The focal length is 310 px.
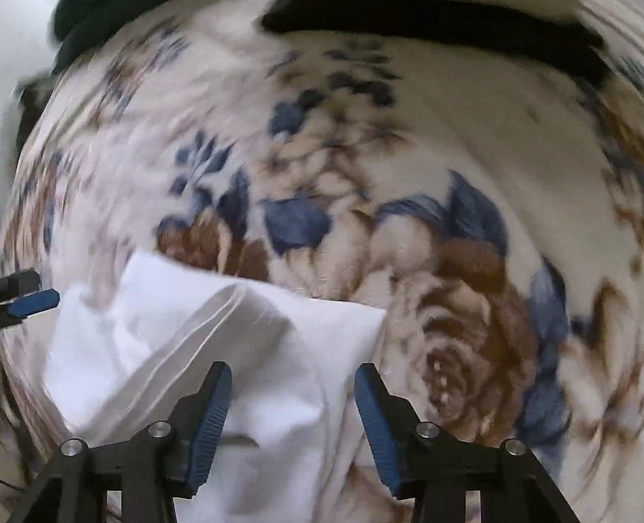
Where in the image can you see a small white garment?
[215,351]

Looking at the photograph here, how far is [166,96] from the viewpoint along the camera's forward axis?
26.6cm

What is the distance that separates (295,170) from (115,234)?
18.8 centimetres

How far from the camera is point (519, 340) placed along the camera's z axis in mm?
141

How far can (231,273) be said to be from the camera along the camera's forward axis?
197mm

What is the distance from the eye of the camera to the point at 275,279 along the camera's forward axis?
0.19 meters

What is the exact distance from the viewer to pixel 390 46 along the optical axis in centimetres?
20.3

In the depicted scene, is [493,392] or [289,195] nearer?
[493,392]

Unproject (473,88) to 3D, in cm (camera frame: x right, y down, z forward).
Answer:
(11.1, -12.7, 17.9)

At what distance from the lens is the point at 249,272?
193 millimetres

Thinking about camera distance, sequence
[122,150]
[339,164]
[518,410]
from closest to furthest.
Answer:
1. [518,410]
2. [339,164]
3. [122,150]

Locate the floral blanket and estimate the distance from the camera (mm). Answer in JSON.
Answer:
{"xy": [445, 230], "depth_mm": 166}

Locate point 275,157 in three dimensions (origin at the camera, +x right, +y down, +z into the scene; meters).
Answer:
(-0.031, -0.073, 0.205)

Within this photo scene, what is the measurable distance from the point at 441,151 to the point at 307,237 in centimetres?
10.2

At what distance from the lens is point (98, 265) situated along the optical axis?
9.84 inches

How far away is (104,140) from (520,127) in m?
0.43

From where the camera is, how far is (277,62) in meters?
0.23

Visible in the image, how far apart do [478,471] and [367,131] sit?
0.19 m

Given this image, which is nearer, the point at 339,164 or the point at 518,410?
the point at 518,410
